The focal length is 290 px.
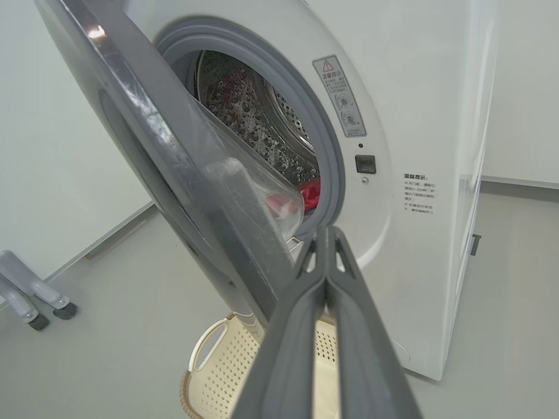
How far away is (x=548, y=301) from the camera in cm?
53.2

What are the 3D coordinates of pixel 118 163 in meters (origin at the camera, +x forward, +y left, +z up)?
(1.124, 0.575, 0.162)

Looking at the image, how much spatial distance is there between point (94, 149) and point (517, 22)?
1237 mm

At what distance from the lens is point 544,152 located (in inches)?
25.10

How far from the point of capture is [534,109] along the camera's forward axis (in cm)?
61.1

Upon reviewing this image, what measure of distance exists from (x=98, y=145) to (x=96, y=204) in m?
0.20

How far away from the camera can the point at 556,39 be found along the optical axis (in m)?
0.53

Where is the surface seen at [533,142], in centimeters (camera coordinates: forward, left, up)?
(64.6, -62.2, 16.8)

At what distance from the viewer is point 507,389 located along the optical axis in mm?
435

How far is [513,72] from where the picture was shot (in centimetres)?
60.8

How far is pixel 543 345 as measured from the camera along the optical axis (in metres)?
0.47

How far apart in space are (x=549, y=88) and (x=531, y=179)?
0.23m

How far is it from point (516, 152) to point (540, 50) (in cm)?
23.8

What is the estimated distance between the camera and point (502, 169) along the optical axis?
2.389 ft

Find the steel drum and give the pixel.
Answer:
(244, 116)
